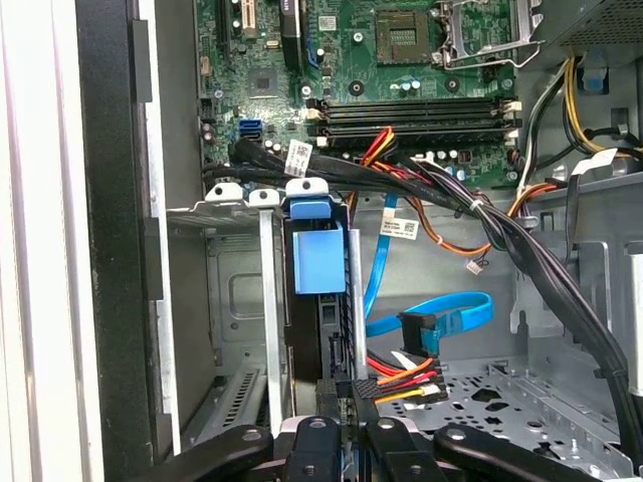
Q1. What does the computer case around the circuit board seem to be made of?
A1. The case seems to be made of metal.

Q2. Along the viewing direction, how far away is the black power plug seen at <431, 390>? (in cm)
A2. 18.0 cm

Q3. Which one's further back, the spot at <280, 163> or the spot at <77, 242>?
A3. the spot at <77, 242>

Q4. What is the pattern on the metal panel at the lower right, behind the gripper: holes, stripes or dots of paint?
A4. Holes

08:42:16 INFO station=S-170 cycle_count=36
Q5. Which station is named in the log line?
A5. The station in the log line is S-170.

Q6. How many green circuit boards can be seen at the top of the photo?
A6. There is one green circuit board.

